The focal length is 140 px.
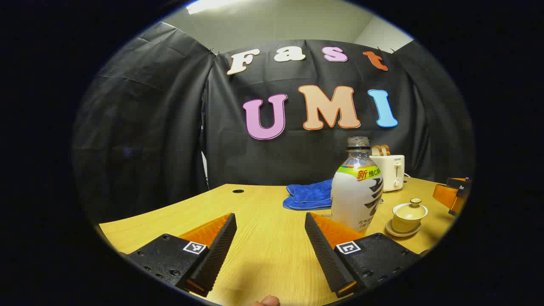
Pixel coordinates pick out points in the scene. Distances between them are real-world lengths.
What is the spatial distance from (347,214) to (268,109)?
749mm

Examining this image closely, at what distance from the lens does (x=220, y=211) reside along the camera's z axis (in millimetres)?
359

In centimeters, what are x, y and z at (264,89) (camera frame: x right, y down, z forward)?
(-4.4, -47.8, 77.0)

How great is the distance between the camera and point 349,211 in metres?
0.156

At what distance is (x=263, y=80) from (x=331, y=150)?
0.665 meters

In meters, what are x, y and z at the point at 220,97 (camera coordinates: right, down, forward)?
(-0.353, -0.450, 0.807)

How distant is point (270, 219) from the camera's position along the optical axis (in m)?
0.308

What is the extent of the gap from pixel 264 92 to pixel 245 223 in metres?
0.801

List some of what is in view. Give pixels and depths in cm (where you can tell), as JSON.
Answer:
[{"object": "water bottle", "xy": [356, 187]}, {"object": "wooden table", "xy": [263, 255], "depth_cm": 16.9}, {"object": "pale yellow teacup", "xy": [409, 214]}]

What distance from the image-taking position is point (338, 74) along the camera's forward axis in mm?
679

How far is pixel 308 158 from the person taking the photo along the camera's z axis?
0.733 metres

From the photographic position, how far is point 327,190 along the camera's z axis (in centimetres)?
49.1

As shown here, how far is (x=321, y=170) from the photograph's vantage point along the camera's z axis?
724 millimetres

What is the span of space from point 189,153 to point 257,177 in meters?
0.452

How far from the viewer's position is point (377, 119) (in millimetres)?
645
